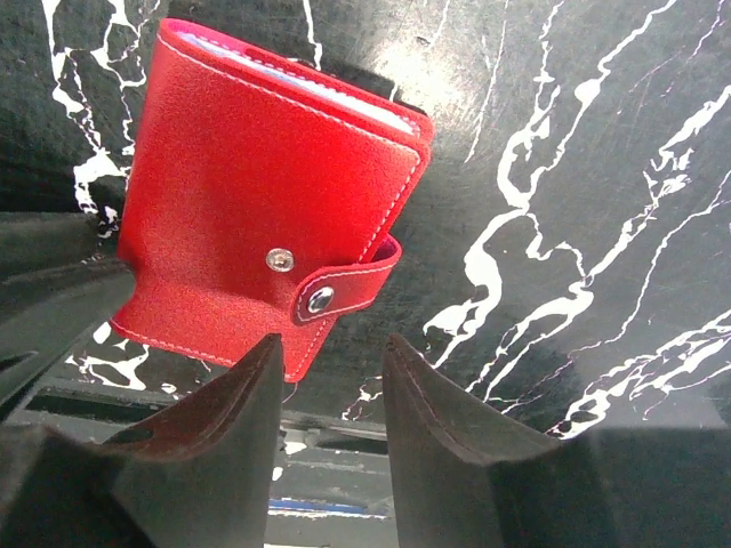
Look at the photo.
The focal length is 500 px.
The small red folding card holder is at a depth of 12.9 cm.
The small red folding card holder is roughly 8.3 cm across.
